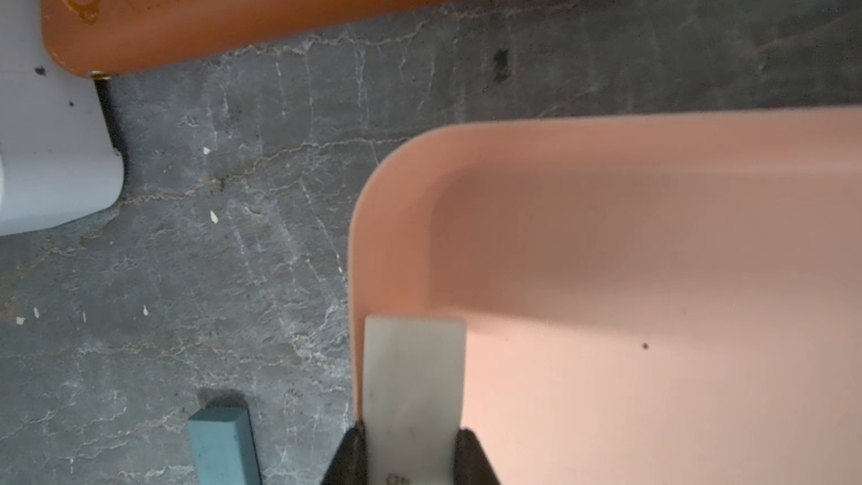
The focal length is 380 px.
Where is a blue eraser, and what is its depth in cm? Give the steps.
Pixel: (222, 437)
Edges: (197, 473), (257, 462)
Span in the image = √((257 - 197)² + (473 - 462)²) = 61 px
True span ≈ 2.7 cm
Distance from the camera = focal length · true span / span in the image = 380 · 2.7 / 61 = 16.8 cm
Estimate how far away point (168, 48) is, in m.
0.124
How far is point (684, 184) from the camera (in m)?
0.107
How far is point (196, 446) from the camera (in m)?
0.160
